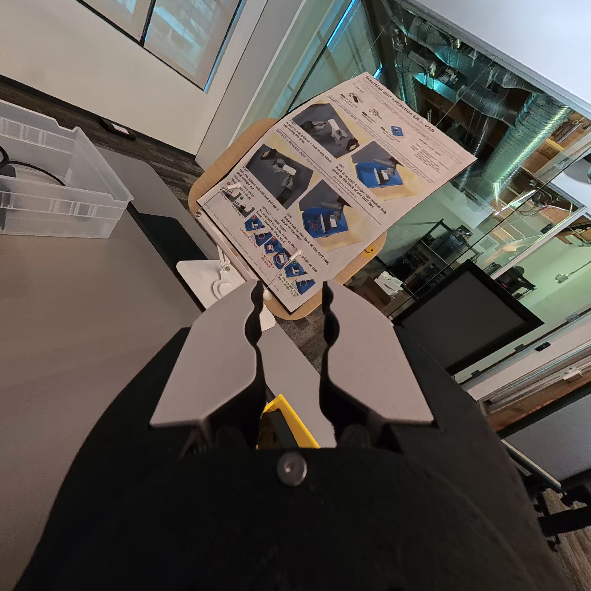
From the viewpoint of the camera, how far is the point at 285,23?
8.233 ft

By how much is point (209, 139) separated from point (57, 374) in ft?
12.018

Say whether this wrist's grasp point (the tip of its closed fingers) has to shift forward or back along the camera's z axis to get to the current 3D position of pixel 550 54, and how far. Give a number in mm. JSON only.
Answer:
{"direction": "forward", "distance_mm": 1630}

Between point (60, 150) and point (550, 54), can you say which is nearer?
point (60, 150)

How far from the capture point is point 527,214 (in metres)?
3.988

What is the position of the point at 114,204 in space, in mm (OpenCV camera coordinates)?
(-298, -150, 409)

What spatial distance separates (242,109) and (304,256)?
10.861ft

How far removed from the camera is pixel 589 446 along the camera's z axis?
548 mm

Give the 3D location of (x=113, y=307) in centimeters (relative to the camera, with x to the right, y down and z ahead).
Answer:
(-28.0, 1.9, 38.0)

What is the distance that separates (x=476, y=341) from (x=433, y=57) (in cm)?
417.7

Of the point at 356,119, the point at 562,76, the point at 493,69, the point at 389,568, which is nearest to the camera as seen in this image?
the point at 389,568

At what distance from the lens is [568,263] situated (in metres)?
4.155

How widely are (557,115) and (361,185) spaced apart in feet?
12.546

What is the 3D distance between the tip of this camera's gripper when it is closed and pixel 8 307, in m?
0.376

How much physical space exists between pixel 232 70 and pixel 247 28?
0.394 metres

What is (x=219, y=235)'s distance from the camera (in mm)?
438

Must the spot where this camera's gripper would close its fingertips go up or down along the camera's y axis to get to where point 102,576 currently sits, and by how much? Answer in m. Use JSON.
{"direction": "down", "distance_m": 0.049}

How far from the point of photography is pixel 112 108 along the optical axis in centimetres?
238.2

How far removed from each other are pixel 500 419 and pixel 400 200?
2779 millimetres

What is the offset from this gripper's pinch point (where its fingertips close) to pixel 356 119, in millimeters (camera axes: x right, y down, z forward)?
(112, -311, 304)

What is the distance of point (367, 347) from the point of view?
0.085m

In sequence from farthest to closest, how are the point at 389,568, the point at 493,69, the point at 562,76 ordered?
1. the point at 493,69
2. the point at 562,76
3. the point at 389,568

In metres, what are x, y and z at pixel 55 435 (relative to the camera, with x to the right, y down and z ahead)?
(-0.241, 0.140, 0.249)

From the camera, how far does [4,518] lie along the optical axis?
0.655ft

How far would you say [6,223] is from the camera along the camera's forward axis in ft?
1.092

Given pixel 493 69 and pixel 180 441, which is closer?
pixel 180 441

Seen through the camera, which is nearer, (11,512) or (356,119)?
(11,512)
